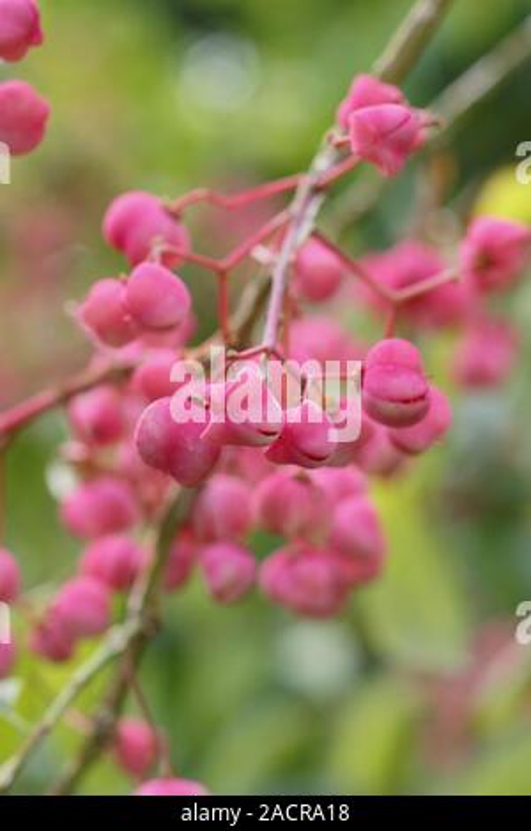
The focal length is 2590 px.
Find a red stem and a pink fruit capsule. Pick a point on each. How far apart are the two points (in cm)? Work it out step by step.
Red stem: at (236, 197), depth ≈ 39.3 cm
Pink fruit capsule: at (174, 444), depth ≈ 33.4 cm
Gap across the image ≈ 3.8 cm
Depth gap = 39.3 - 33.4 = 5.9 cm
Distance = sqrt(gap across the image^2 + depth gap^2) = sqrt(3.8^2 + 5.9^2) = 7.0 cm
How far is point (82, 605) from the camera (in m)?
0.419
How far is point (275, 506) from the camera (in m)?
0.385
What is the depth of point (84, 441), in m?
0.443
